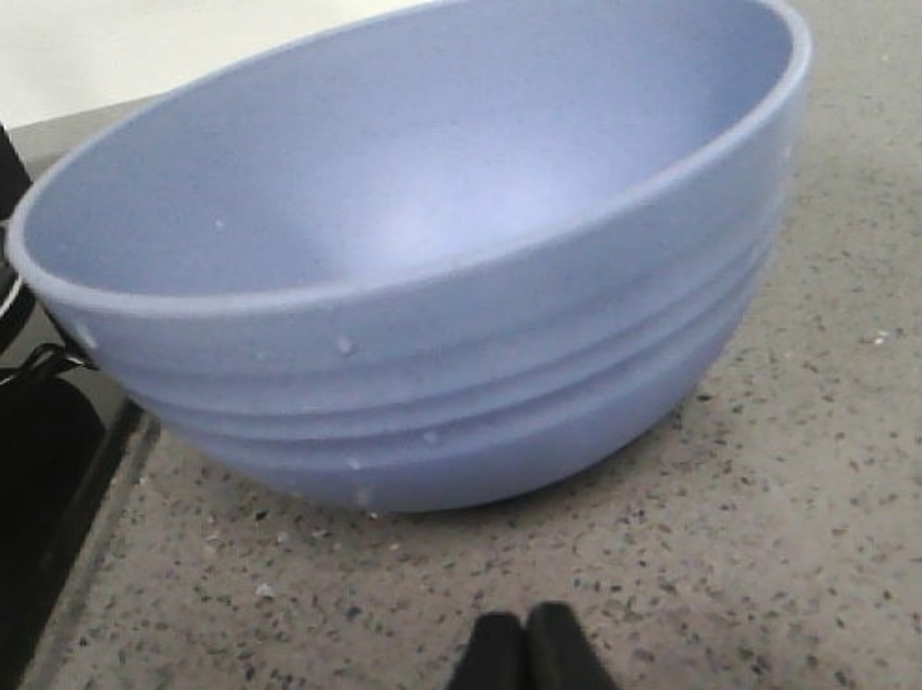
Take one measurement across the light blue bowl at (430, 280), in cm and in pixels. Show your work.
Actual size ≈ 12.6 cm
Opposite edges: (8, 255), (766, 255)
Size in the image = 766 - 8 = 758 px
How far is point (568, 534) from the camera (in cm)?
18.1
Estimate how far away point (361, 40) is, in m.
0.236
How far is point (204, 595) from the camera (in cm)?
18.7
